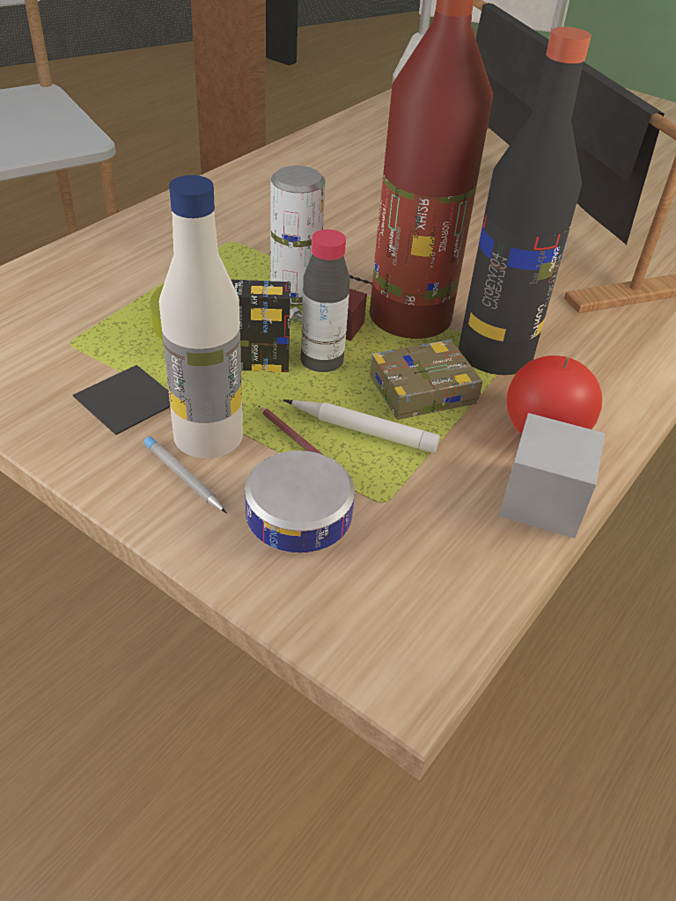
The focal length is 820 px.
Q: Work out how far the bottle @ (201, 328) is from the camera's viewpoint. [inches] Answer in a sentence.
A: Looking through the camera, the bottle @ (201, 328) is about 24 inches away.
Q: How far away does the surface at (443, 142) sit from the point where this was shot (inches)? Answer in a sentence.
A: The camera is separated from the surface at (443, 142) by 28 inches.
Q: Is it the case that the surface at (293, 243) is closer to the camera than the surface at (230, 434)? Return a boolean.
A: false
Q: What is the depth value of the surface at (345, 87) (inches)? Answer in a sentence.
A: Measured from the camera, the surface at (345, 87) is 132 inches away.
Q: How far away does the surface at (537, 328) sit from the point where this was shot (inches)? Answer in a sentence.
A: From the lens, the surface at (537, 328) is about 31 inches away.
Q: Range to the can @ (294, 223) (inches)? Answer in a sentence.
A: Relative to the camera, the can @ (294, 223) sits at a depth of 32 inches.
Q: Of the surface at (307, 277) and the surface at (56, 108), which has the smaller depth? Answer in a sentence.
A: Comparing the surface at (307, 277) with the surface at (56, 108), the nearer to the camera is the surface at (307, 277).
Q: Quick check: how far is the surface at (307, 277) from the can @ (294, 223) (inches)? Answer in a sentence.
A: From the surface at (307, 277) to the can @ (294, 223) it is 4 inches.
